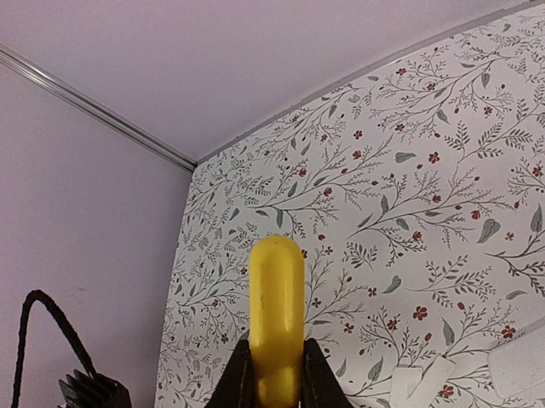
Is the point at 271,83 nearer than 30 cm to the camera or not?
no
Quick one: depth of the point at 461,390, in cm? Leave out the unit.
21.1
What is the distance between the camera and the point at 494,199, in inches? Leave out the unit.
10.6
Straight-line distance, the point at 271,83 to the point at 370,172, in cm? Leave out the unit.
31.1
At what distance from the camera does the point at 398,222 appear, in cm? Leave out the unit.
34.8
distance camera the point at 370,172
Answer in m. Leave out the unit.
0.409
